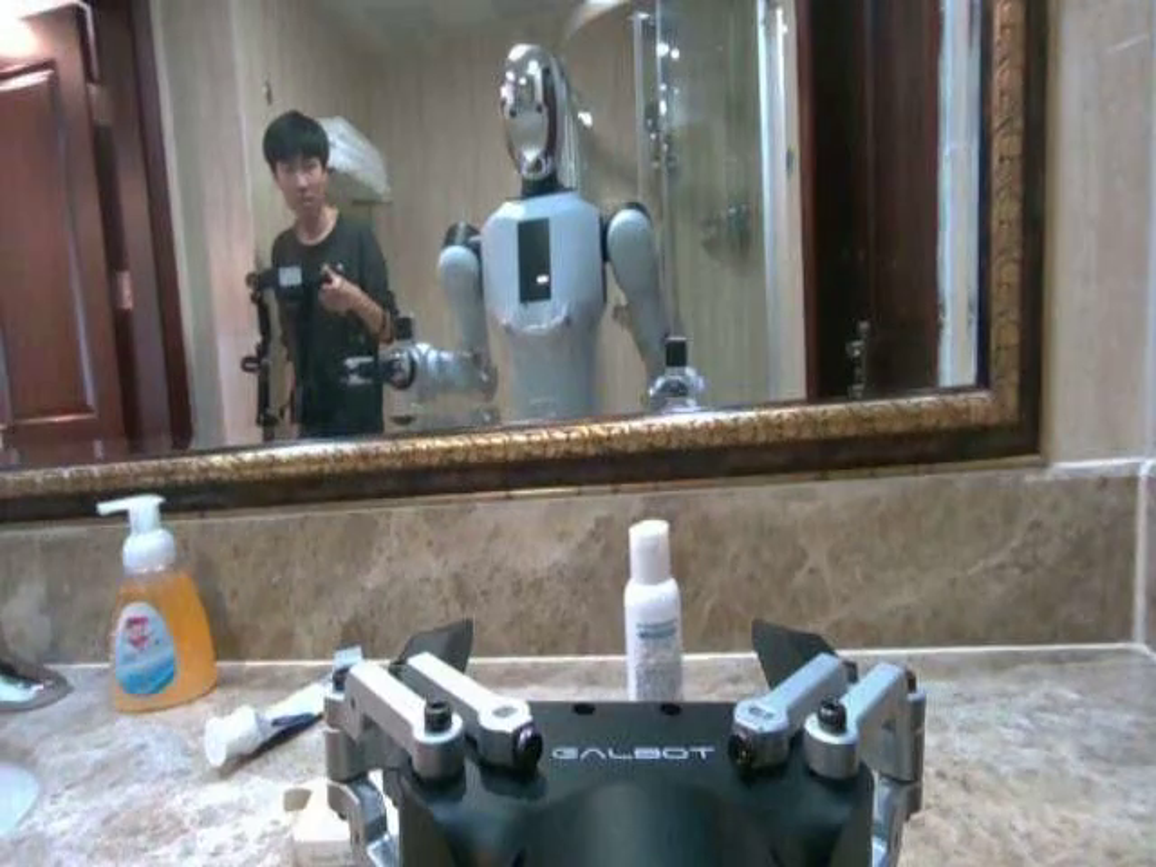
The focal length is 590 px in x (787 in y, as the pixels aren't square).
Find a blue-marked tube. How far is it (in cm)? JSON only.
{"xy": [264, 728], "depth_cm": 48.3}
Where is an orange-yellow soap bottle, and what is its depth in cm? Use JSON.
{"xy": [161, 616], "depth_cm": 56.8}
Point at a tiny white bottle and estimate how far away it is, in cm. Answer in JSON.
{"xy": [652, 613], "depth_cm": 38.9}
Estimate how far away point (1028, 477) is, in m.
0.513
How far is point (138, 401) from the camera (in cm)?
213.5
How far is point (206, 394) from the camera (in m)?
2.208
